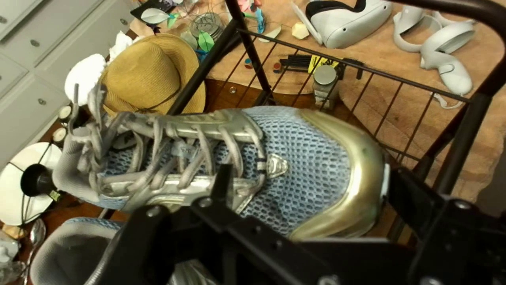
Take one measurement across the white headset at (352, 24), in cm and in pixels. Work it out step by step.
Real span ≈ 17.2 cm
Edge pixels: (305, 24), (383, 24)
Span in the image = 383 - 305 = 78 px
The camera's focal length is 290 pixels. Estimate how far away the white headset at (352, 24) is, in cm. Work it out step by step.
Depth = focal length * real span / span in the image = 290 * 17.2 / 78 = 63.9 cm
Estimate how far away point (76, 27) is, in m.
1.589
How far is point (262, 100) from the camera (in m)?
0.525
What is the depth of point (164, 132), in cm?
18.4
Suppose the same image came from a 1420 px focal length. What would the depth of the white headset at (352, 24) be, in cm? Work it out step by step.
Depth = focal length * real span / span in the image = 1420 * 17.2 / 78 = 313.1 cm
